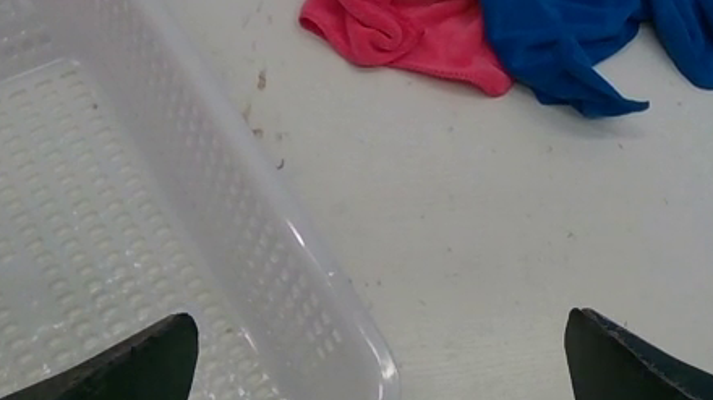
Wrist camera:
**Question:** If we moved the white slotted basket @ x=85, y=193 instead of the camera, which way sideways would it need to go to be horizontally centred in the photo?
**Answer:** right

**Question:** Would the gripper's fingertips be short of the white slotted basket @ x=85, y=193 after a 39cm push forward?
**Answer:** No.

